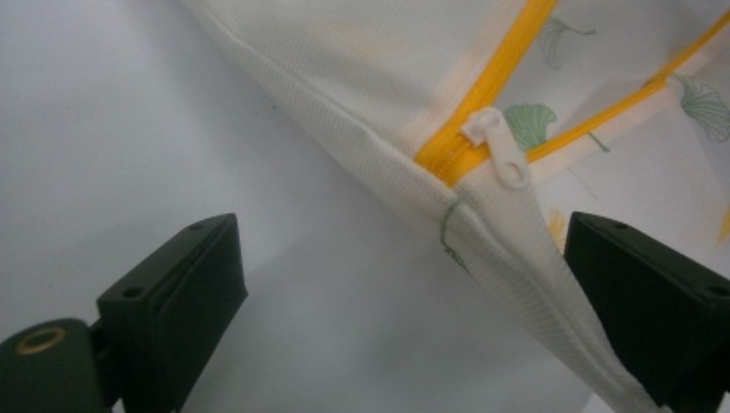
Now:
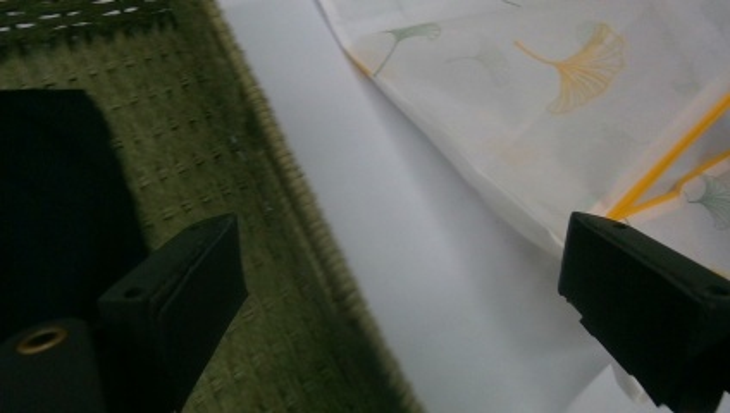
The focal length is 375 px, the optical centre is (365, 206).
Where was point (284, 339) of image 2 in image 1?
out of view
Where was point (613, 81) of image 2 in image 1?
out of view
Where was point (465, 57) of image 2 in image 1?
out of view
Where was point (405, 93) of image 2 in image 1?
out of view
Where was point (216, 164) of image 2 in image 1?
out of view
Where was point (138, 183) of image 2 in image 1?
out of view
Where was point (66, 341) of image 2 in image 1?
on the gripper
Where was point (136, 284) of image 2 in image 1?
on the gripper
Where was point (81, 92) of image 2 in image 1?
out of view
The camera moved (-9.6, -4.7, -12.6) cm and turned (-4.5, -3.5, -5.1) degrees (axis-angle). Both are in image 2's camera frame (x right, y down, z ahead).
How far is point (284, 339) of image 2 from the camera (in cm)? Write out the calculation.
Same point in image 1: out of view, so can't triangulate
Depth by eye ≈ 21.7 cm
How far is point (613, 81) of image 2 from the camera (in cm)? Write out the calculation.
Same point in image 1: out of view, so can't triangulate
Depth by eye ≈ 35.9 cm
